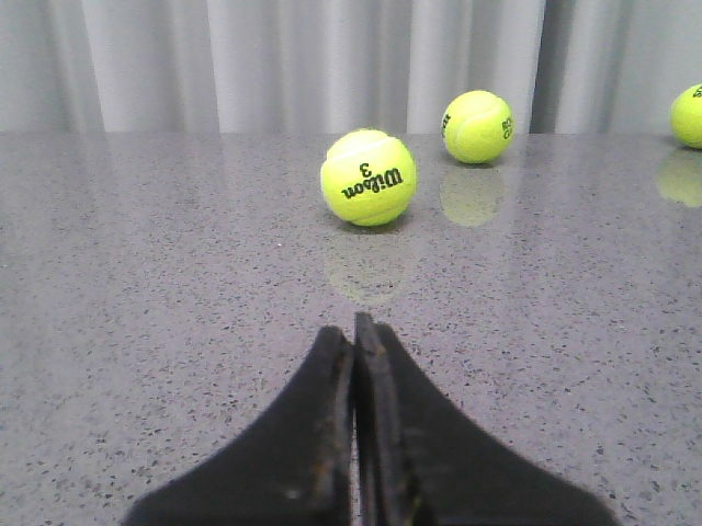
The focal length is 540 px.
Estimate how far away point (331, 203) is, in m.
0.377
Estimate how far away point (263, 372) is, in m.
0.242
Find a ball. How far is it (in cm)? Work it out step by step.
Pixel: (369, 170)
Endpoints: (368, 129), (368, 226)
Apparent span = 226 − 129 = 97 px
True span ≈ 6.7 cm
Depth = focal length × true span / apparent span = 540 × 6.7 / 97 = 37.3 cm
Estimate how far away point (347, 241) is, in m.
0.368
